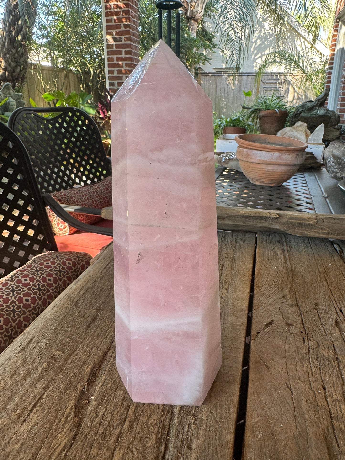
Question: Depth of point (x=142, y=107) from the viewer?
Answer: 0.87m

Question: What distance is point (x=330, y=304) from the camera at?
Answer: 1.16m

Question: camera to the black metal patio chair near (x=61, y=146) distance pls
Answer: 2.21m

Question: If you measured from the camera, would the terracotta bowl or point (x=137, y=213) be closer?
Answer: point (x=137, y=213)

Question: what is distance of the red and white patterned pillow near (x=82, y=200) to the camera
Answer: 2.02m

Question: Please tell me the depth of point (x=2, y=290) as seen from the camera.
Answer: 1.24m

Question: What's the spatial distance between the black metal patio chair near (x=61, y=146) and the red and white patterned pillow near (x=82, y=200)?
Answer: 0.36m

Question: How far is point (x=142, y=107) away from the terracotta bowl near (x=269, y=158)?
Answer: 1.15m

